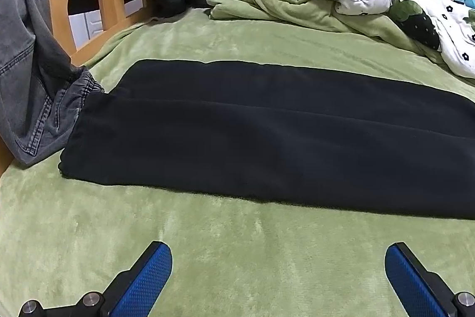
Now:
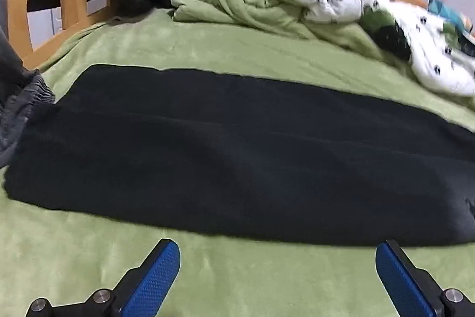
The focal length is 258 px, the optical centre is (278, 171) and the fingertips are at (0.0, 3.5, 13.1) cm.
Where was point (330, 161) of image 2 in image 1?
[366, 139]
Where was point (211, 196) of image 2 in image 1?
[261, 169]
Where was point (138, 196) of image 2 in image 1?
[194, 170]
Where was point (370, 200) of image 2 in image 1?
[403, 173]
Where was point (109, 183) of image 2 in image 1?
[165, 159]
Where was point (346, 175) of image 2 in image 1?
[380, 151]
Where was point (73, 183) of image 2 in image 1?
[130, 161]
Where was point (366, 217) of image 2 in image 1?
[399, 188]
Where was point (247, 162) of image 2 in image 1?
[291, 139]
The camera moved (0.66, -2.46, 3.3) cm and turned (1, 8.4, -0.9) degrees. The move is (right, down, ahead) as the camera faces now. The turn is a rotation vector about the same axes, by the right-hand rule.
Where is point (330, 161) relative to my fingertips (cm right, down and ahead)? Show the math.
Same point in image 1: (366, 139)
Lens distortion: too large to triangulate
Depth by eye ≈ 31.0 cm
Right of the camera = (x - centre x) × depth / focal length = (330 - 278) × 31.0 / 258 = 6.2 cm
Down from the camera = (y - centre y) × depth / focal length = (161 - 171) × 31.0 / 258 = -1.2 cm
From the fingertips = (right, down, depth) - fingertips = (6.2, -1.2, 31.0) - (0.0, 3.5, 13.1) = (6.2, -4.7, 17.9) cm
Would closing now pinch that exact spot? no
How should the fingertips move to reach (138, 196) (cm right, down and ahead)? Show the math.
Same point in image 1: (194, 170)
Lens distortion: too large to triangulate
Depth by eye ≈ 23.6 cm
Right of the camera ≈ -14.4 cm
Down from the camera ≈ 2.6 cm
From the fingertips = (right, down, depth) - fingertips = (-14.4, 2.6, 23.6) - (0.0, 3.5, 13.1) = (-14.4, -0.9, 10.5) cm
Would closing now pinch that exact spot? no
